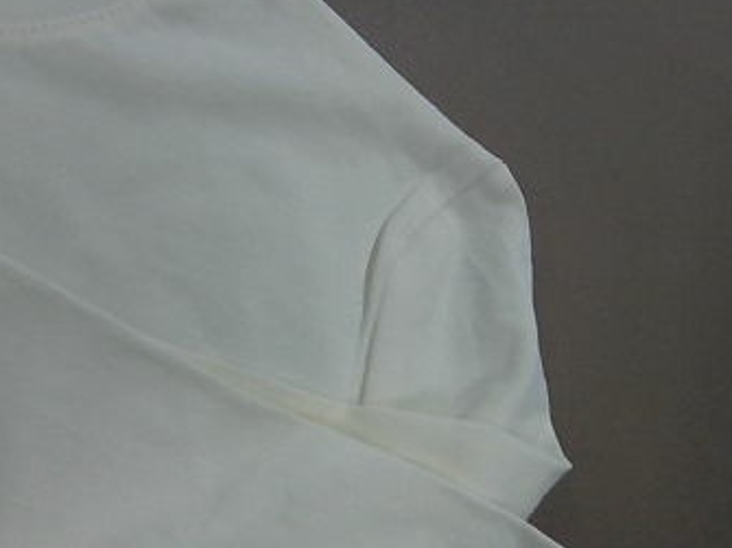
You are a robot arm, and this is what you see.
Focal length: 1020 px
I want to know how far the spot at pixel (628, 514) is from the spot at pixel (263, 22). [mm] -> about 195 mm
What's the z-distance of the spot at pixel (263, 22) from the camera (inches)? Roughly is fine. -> about 12 in
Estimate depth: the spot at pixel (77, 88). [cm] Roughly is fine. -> about 28 cm
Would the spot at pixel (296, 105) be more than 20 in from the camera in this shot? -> no
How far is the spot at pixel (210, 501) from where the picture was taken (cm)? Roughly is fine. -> about 26 cm
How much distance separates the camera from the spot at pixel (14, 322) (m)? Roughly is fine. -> about 0.25 m
